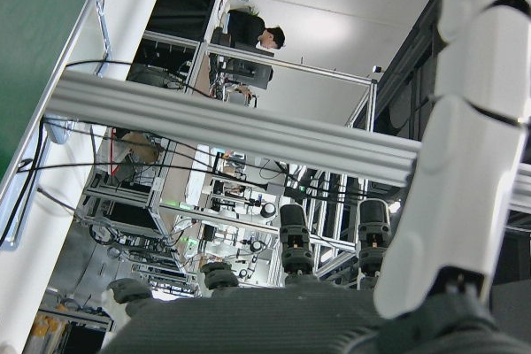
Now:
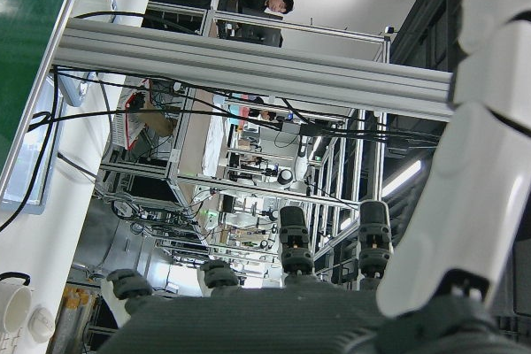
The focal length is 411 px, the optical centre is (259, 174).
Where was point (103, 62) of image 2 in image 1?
[93, 115]
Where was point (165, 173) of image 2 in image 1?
[147, 202]
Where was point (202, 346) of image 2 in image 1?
on the gripper
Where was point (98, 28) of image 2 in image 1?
[91, 81]
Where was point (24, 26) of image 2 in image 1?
[14, 94]
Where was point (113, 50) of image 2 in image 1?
[103, 103]
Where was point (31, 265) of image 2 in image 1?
[0, 301]
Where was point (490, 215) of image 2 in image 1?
moved
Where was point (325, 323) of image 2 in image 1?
on the gripper
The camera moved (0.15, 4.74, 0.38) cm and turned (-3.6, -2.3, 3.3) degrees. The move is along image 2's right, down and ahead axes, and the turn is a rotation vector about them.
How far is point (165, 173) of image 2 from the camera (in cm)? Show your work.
Same point in image 1: (147, 202)
Lens distortion: small
Without the rotation = (147, 202) rotated by (3.6, 2.3, -3.3) degrees = (166, 182)
Parallax in y = 182 − 173 = 9 px, too small to triangulate
Depth by eye ≈ 230.2 cm
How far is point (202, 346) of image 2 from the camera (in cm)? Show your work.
Same point in image 1: it moves with the camera, so can't triangulate
Depth by eye ≈ 9.7 cm
